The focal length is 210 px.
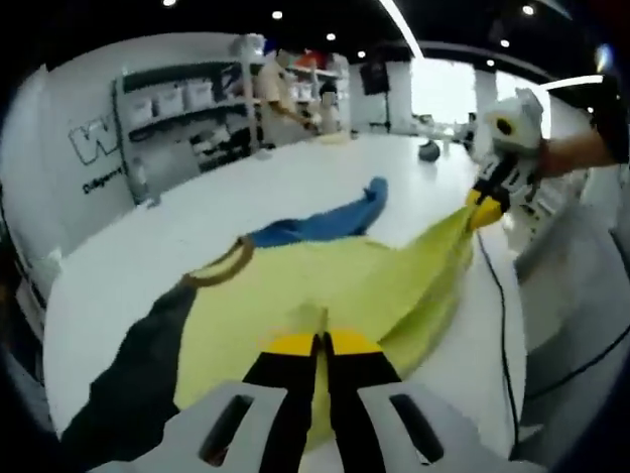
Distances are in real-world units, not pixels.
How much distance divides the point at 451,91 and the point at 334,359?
5.422 meters

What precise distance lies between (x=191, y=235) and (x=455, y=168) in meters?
0.980

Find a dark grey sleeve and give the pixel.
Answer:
(133, 378)

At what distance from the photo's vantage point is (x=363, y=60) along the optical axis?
151.32 inches

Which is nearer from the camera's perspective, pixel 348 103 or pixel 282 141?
pixel 282 141

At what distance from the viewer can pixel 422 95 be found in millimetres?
3671

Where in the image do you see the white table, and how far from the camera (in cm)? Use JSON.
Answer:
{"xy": [274, 187], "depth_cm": 63.1}

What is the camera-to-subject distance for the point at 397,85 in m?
3.906

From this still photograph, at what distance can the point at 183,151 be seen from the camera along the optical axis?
4.864 ft

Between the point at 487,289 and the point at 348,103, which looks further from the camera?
the point at 348,103

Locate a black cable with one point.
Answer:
[503, 329]

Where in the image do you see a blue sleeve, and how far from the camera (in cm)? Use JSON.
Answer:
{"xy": [325, 222], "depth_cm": 40.7}

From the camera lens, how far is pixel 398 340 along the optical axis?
0.177m

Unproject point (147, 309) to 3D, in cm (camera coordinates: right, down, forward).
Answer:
(-25.6, 11.0, 24.0)

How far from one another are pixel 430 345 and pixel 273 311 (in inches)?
7.08

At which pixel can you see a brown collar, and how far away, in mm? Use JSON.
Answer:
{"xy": [225, 265], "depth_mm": 316}

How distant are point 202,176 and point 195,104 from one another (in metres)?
1.430

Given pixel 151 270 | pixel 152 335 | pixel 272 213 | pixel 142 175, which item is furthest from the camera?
pixel 142 175

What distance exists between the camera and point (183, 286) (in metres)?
0.277

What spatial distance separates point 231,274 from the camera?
298 mm

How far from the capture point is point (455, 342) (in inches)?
6.88

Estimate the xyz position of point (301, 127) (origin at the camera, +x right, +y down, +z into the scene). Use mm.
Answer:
(-109, -877, 1574)
